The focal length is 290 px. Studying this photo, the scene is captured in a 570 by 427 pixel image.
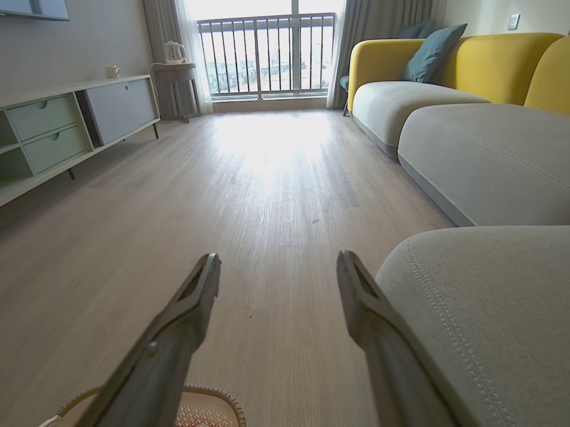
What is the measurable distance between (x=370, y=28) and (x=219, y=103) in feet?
6.068

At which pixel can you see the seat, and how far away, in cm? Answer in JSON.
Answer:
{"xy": [537, 314], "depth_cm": 29.5}

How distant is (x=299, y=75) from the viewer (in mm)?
3626

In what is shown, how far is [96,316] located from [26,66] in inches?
66.07

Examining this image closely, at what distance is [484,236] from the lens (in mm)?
425

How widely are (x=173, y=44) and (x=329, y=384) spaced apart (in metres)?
3.349

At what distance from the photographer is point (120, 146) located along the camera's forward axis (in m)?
2.401

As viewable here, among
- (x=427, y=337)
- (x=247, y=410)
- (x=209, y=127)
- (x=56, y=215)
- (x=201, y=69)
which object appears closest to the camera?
(x=427, y=337)

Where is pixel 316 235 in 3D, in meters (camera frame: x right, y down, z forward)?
(0.117, 0.083, 1.099)

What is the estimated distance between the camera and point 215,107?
350.6 cm

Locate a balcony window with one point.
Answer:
(265, 53)

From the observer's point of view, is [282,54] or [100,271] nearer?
[100,271]

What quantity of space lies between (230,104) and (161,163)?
1.856 metres

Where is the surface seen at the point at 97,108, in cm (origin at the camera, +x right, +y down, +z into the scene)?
(-109.2, -61.3, 165.9)

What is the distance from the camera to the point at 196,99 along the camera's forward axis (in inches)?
131.46

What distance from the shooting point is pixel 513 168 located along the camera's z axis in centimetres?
76.9

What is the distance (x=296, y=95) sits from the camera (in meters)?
3.594

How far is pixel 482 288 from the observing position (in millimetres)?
340

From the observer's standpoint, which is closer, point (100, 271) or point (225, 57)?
point (100, 271)
